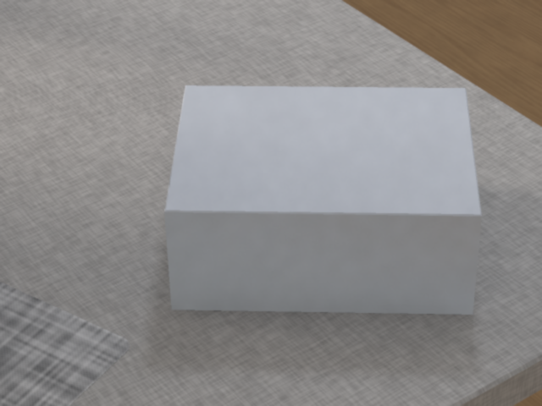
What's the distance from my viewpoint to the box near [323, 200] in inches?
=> 33 inches.
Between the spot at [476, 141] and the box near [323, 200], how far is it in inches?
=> They're about 9 inches apart.
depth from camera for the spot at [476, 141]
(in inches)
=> Somewhere near 40 inches.
